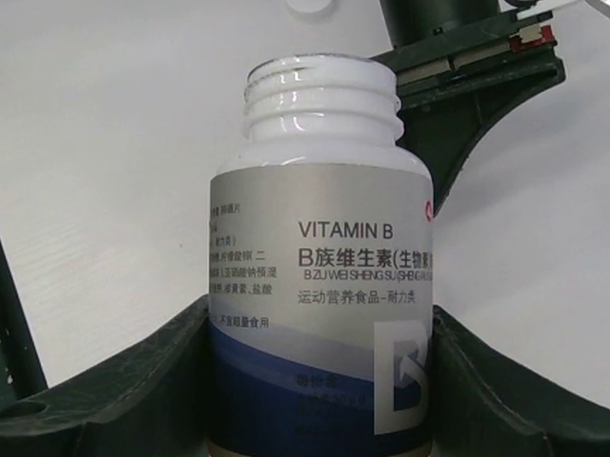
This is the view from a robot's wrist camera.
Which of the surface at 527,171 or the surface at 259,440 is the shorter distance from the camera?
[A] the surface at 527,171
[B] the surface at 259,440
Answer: B
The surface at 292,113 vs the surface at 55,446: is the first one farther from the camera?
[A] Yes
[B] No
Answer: A
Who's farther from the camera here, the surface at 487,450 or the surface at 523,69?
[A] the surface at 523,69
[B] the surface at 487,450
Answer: A
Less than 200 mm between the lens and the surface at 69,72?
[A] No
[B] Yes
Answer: A
